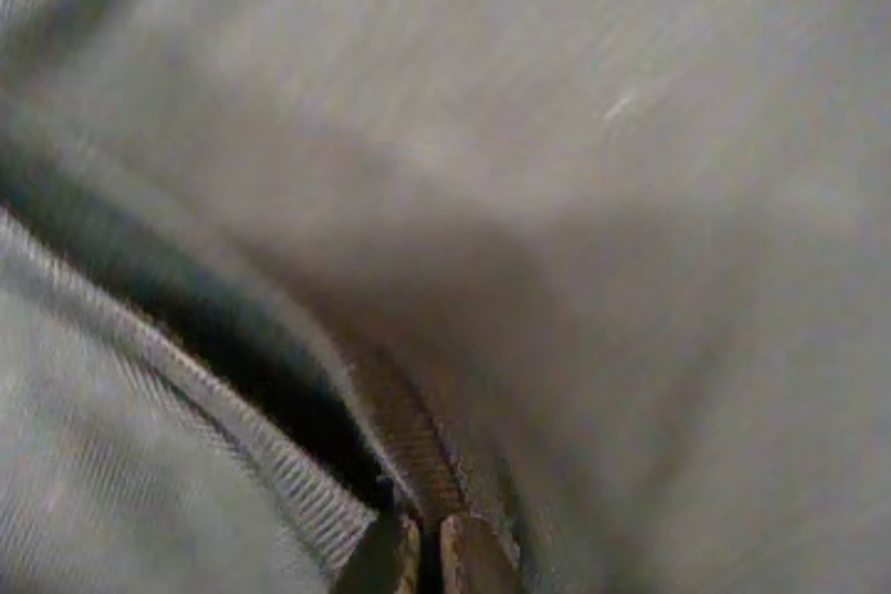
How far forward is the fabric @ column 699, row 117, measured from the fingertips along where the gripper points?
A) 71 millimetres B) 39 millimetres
A) 71 millimetres
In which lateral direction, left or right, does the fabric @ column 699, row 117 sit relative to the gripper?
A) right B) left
A) right
